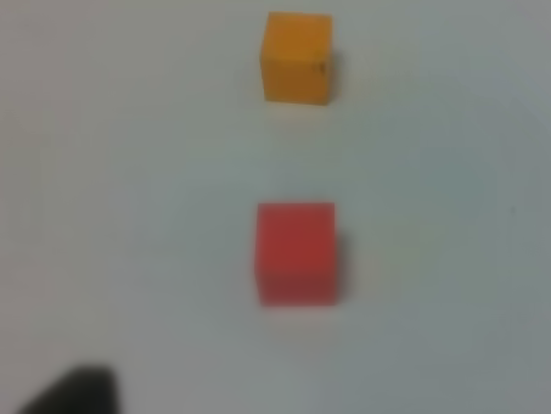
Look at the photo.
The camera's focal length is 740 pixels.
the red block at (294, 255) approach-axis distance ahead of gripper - 231mm
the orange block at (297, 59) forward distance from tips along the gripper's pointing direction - 347mm
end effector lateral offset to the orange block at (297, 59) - left: 20mm
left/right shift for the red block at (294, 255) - left: 20mm
